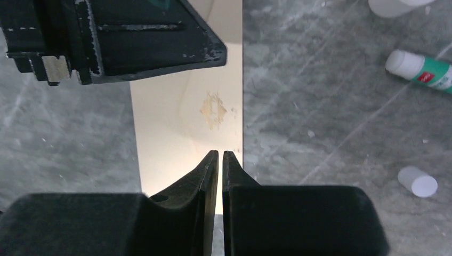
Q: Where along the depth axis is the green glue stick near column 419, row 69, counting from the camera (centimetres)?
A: About 17.3 cm
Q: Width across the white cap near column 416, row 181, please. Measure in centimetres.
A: About 1.9 cm
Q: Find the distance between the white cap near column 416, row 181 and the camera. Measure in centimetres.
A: About 19.1 cm
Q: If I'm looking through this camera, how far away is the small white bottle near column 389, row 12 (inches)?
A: About 6.6 in
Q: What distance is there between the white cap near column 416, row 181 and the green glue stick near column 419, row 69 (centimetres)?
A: About 9.2 cm
